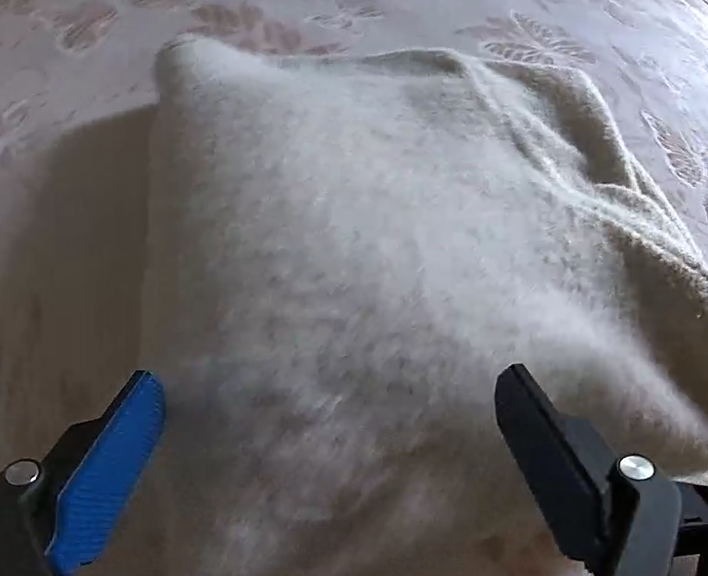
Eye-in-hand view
nearer the camera, pixel (532, 109) or pixel (557, 256)	Pixel (557, 256)
pixel (290, 205)/pixel (139, 206) farther from lens	Pixel (139, 206)
line length pixel (234, 31) to pixel (557, 256)	28 cm
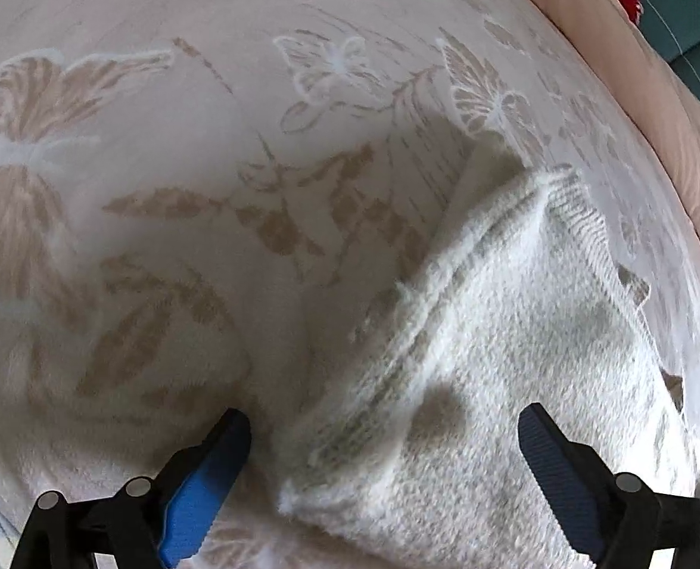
nearer the camera, pixel (473, 406) or pixel (181, 521)	Pixel (181, 521)
pixel (472, 311)/pixel (533, 99) farther from lens	Pixel (533, 99)
line length pixel (533, 99) to pixel (490, 282)	25 cm
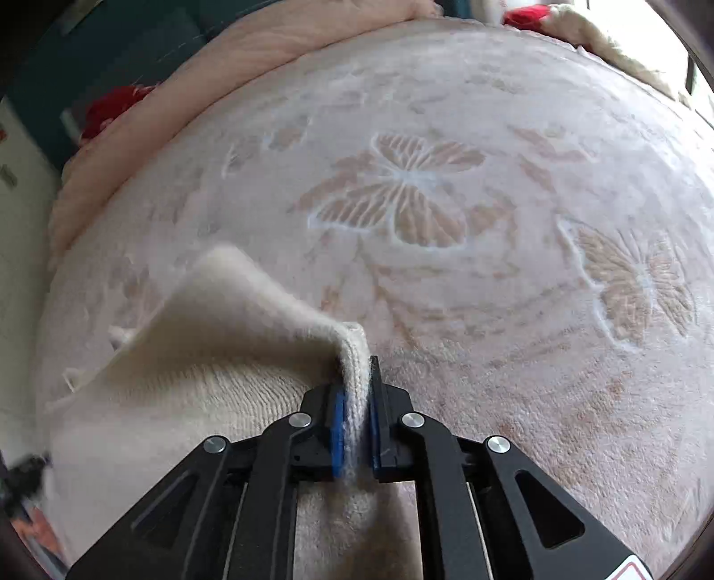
nearer the camera, pixel (436, 437) or pixel (338, 76)	Pixel (436, 437)
pixel (300, 439)/pixel (493, 165) farther from lens	Pixel (493, 165)
line length pixel (414, 220) to pixel (281, 124)	23 cm
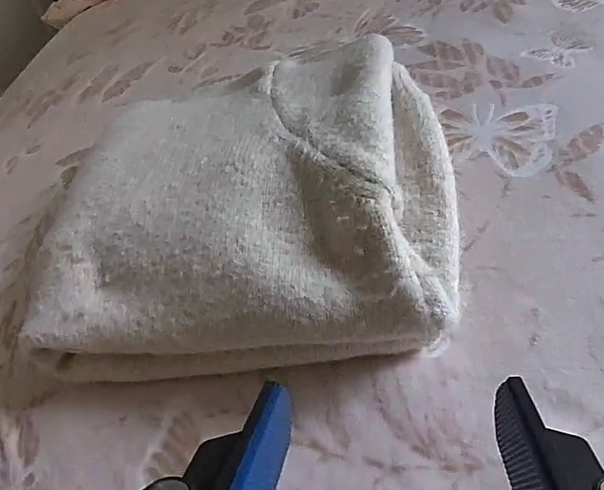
nearer the camera, pixel (193, 384) or pixel (518, 163)	Pixel (193, 384)
pixel (200, 146)/pixel (472, 219) farther from lens	Pixel (200, 146)
line length pixel (73, 357) to pixel (234, 409)	10 cm
